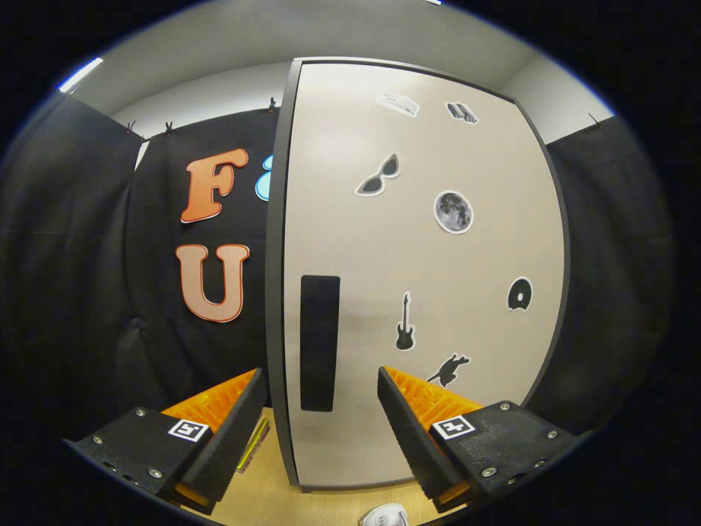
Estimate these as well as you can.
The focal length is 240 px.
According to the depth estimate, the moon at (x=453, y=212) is 24cm from the camera.
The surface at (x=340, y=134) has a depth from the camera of 24cm.
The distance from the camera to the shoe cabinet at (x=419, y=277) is 24cm.
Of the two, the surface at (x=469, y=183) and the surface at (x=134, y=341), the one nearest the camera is the surface at (x=469, y=183).
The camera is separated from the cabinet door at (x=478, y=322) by 24cm.
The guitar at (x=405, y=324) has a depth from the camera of 24cm.
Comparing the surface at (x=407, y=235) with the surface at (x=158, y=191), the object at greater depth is the surface at (x=158, y=191).
